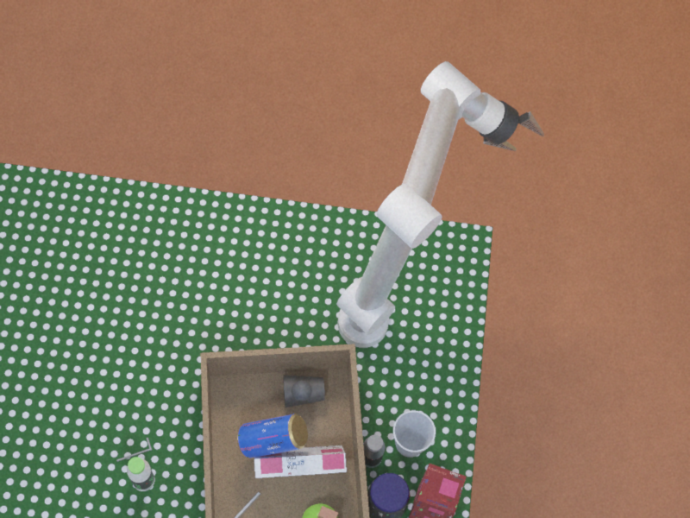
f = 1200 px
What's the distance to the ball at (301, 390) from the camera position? 232 cm
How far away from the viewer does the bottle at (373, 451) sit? 228 cm
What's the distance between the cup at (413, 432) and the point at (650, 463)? 98 cm
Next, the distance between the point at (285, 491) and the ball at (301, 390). 20 cm
